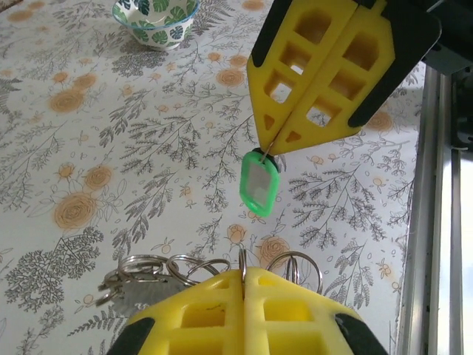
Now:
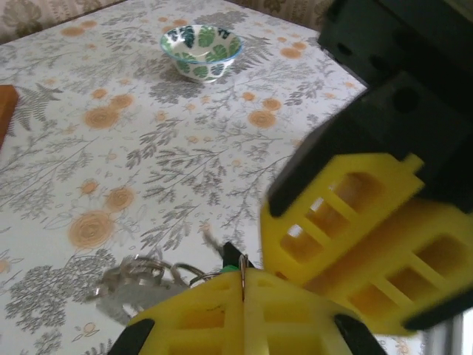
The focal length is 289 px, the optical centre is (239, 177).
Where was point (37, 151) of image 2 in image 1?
[7, 144]
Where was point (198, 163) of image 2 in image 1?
[171, 131]
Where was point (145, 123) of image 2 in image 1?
[112, 99]
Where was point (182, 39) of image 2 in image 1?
[136, 6]
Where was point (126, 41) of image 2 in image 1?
[78, 18]
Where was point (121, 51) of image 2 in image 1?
[76, 29]
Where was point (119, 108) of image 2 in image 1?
[83, 88]
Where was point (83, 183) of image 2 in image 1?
[59, 168]
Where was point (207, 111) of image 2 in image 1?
[174, 78]
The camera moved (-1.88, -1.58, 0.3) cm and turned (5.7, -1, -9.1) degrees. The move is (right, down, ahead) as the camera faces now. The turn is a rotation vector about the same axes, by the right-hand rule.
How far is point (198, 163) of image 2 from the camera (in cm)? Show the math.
Same point in image 1: (171, 131)
Lens distortion: small
Without the rotation = (171, 131) rotated by (-5.7, 1, 9.1) degrees = (183, 151)
Shift in x = 183 - 198 = -15 px
Pixels from centre = 183 - 239 = -56 px
Depth = (focal length × move right - pixels from centre × move ahead) / shift = (289 × (-1.88) - (-56) × 0.3) / (-15) = (-543.32 - (-16.8)) / (-15) = -526.52 / (-15) = 35.1 cm
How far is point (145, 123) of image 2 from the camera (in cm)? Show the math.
Same point in image 1: (112, 99)
Lens distortion: small
Without the rotation = (112, 99) rotated by (-5.7, 1, 9.1) degrees = (132, 112)
Shift in x = 132 - 145 = -13 px
Pixels from centre = 132 - 239 = -107 px
Depth = (focal length × move right - pixels from centre × move ahead) / shift = (289 × (-1.88) - (-107) × 0.3) / (-13) = (-543.32 - (-32.1)) / (-13) = -511.22 / (-13) = 39.3 cm
